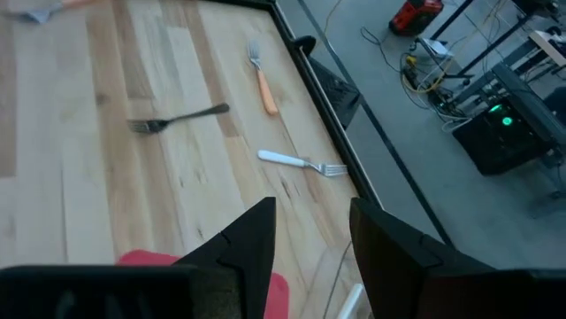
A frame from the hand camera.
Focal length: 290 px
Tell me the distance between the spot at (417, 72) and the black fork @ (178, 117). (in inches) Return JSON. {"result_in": 115.0}
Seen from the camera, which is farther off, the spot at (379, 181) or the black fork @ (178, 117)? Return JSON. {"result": "spot at (379, 181)"}
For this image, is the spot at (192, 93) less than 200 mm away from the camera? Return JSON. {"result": false}
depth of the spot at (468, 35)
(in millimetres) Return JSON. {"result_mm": 3300}
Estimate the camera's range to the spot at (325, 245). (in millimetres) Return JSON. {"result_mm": 456}
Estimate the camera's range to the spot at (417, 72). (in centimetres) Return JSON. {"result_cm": 284.7}
